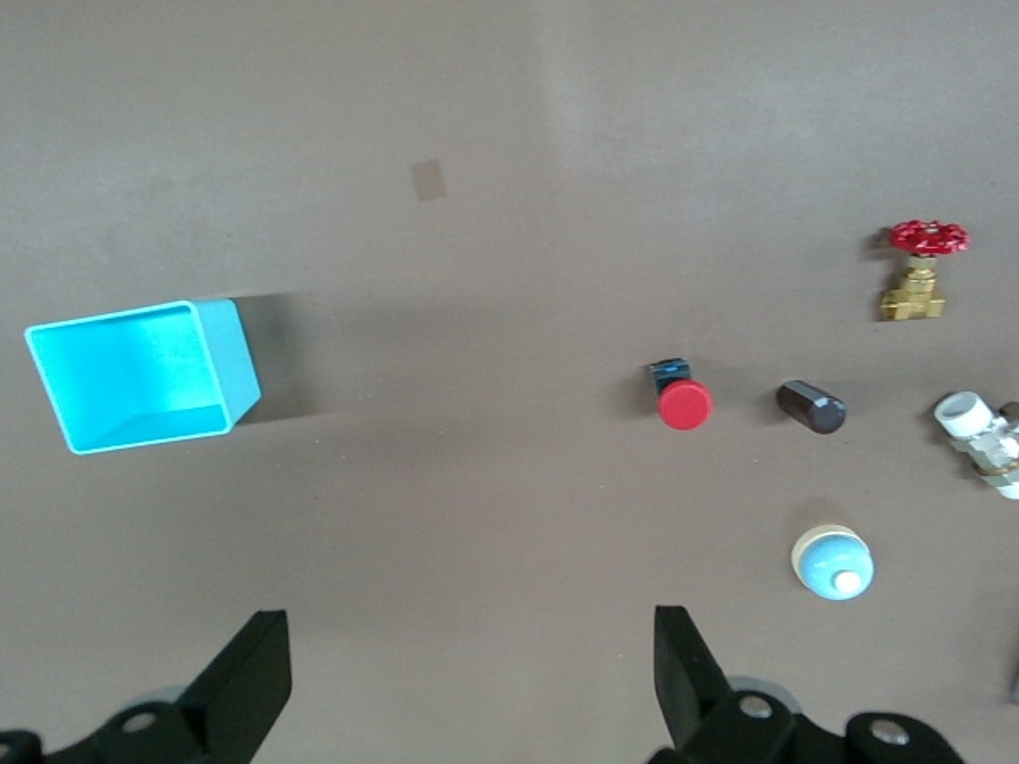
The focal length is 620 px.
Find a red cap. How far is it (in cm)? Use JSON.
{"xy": [685, 401], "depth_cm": 45.1}
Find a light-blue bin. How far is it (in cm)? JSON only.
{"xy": [161, 373], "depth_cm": 55.6}
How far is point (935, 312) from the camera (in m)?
0.472
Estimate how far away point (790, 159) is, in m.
0.468
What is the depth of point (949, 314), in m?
0.492
